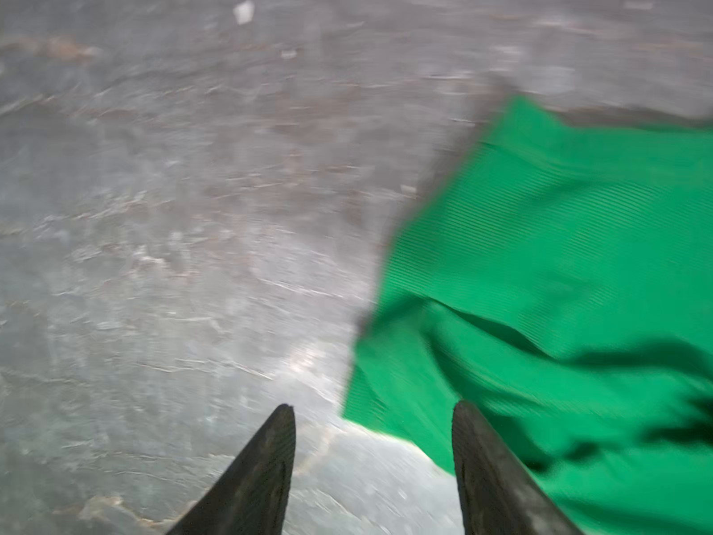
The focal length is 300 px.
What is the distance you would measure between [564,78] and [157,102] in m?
0.235

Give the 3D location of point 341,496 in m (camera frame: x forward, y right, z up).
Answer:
(0.198, -0.009, -0.137)

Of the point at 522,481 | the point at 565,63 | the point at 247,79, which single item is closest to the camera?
the point at 522,481

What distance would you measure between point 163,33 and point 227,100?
0.053 m

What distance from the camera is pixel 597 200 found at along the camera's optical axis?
154mm

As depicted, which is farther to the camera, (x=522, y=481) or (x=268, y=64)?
(x=268, y=64)

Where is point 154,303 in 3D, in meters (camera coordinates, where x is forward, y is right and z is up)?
(0.201, -0.129, -0.021)

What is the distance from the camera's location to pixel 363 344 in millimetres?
183

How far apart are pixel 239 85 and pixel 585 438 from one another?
0.919ft

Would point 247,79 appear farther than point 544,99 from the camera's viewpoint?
Yes

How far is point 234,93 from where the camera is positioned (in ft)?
0.587

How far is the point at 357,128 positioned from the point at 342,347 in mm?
122

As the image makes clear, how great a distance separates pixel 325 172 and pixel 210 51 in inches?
3.76

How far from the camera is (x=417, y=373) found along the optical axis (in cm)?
17.9

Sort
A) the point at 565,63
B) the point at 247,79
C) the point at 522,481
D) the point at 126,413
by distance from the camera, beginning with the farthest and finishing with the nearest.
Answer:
1. the point at 126,413
2. the point at 247,79
3. the point at 565,63
4. the point at 522,481

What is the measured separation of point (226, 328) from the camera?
0.196 m

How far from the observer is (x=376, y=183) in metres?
0.172

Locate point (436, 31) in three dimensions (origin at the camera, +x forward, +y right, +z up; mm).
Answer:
(158, 44, 121)

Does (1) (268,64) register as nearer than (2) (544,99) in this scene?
No

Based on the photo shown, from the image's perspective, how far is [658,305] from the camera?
156 mm

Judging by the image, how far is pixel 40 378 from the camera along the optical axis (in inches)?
8.66

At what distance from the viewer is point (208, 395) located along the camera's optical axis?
0.666 feet

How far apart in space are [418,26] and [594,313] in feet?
0.587
